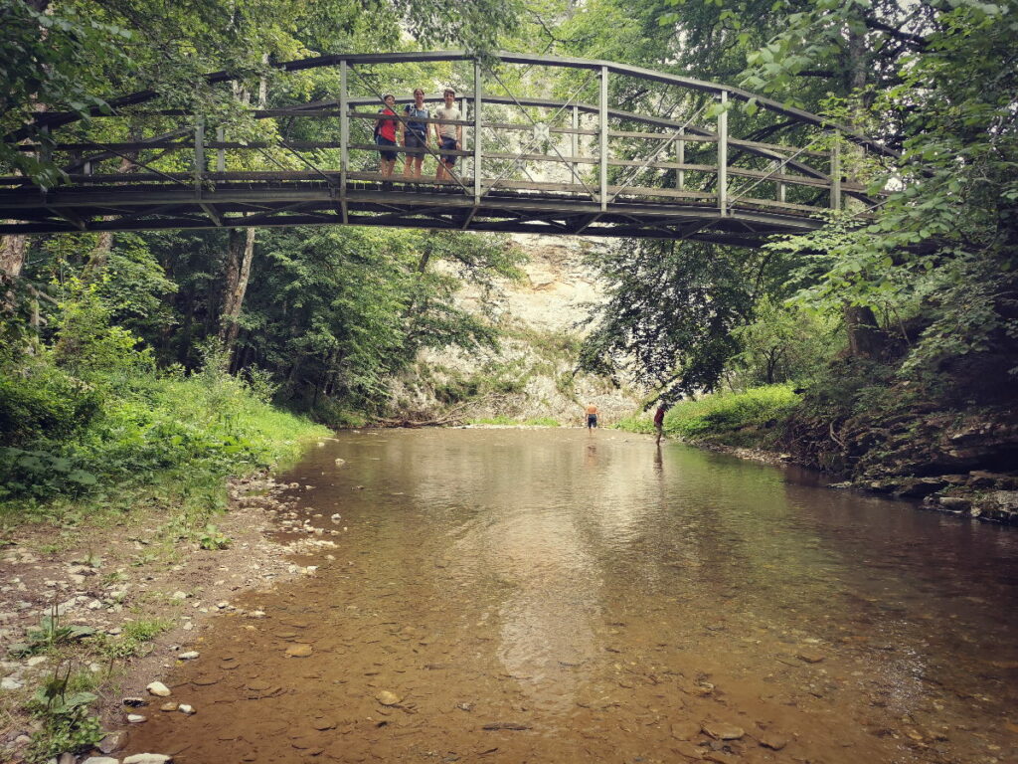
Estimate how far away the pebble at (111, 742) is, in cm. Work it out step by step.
Edges: (122, 730), (103, 753)
Actual size: about 15.3 cm
Size in pixels = sqrt((122 - 103)^2 + (753 - 730)^2) = 30 px
Focal length: about 590 px
Depth = focal length * actual size / size in pixels = 590 * 15.3 / 30 = 300.9 cm
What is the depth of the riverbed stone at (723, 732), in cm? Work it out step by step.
Edges: (701, 729), (745, 735)
Actual size: about 25.0 cm
Size in pixels = sqrt((745 - 701)^2 + (735 - 729)^2) = 44 px
Depth = focal length * actual size / size in pixels = 590 * 25.0 / 44 = 335.2 cm
